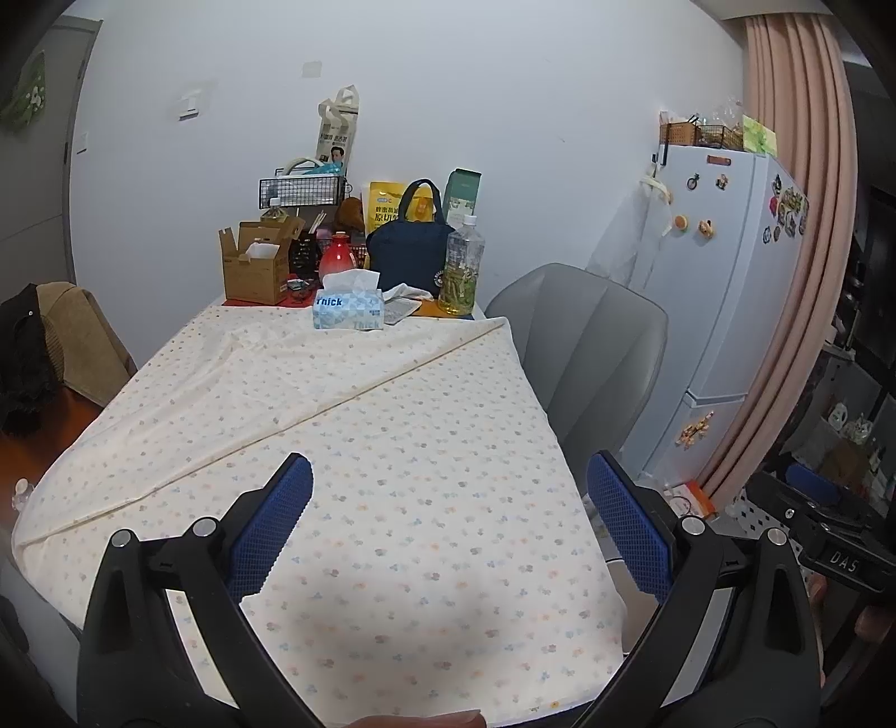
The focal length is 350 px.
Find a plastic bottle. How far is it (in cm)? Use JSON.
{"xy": [465, 243], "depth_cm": 73.3}
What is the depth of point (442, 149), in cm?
98.0
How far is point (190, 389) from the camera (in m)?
0.383
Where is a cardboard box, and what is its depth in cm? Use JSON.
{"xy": [250, 279], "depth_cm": 68.0}
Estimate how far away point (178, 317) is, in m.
1.090
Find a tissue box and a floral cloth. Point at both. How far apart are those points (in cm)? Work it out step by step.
Tissue box: pixel (346, 309), depth ≈ 61.3 cm
Floral cloth: pixel (440, 574), depth ≈ 26.2 cm
Offset in the image plane ≈ 33.4 cm
Depth offset = 61.3 - 26.2 = 35.1 cm
Total distance = √(offset in the image plane² + depth offset²) = √(33.4² + 35.1²) = 48.5 cm
